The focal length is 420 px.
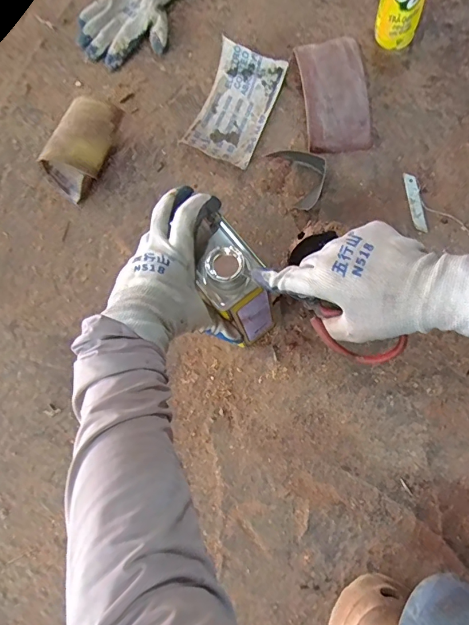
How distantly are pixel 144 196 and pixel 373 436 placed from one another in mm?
473

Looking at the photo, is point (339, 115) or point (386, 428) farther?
point (339, 115)

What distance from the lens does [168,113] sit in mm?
697

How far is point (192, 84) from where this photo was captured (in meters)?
0.706

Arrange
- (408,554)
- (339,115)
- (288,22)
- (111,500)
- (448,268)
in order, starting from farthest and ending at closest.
(288,22) → (339,115) → (408,554) → (448,268) → (111,500)

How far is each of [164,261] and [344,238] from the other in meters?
0.165

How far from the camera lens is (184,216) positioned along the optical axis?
15.83 inches

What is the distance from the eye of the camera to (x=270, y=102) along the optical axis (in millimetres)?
676

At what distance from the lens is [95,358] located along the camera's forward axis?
1.046 ft

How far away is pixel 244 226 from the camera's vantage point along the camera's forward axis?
621 mm

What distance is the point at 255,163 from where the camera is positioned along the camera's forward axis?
64.6cm

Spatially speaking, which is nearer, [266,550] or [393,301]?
[393,301]

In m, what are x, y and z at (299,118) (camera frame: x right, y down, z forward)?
(0.103, -0.291, 0.662)

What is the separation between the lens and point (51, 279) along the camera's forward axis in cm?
63.4

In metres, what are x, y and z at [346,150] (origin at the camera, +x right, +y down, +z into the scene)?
(0.171, -0.238, 0.632)

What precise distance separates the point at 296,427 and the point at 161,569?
334mm

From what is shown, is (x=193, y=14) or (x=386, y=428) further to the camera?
(x=193, y=14)

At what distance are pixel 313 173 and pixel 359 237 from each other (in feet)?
1.118

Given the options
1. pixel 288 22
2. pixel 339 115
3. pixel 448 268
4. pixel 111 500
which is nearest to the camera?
pixel 111 500

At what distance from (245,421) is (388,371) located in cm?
20.1

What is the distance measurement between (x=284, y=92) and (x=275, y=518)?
0.627 m

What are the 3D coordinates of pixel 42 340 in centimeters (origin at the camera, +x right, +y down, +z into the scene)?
(-25.6, 4.2, 60.4)

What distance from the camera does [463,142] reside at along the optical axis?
619 mm
